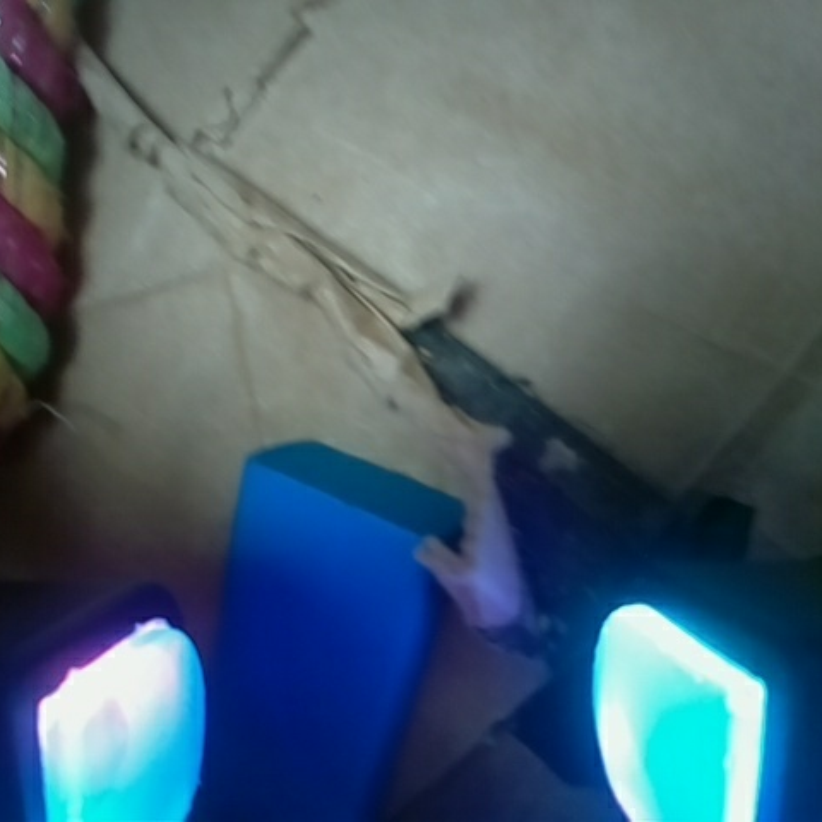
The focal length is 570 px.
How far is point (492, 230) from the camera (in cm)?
8.7
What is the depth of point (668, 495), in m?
0.086
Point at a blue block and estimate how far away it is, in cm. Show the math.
Position in the image: (327, 617)
Edge pixels: (222, 622), (425, 661)
Size in the image = sqrt((425 - 222)^2 + (661 - 622)^2) = 207 px
Actual size ≈ 3.3 cm
Depth = focal length * actual size / size in the image = 570 * 3.3 / 207 = 9.1 cm
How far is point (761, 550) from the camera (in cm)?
8.4
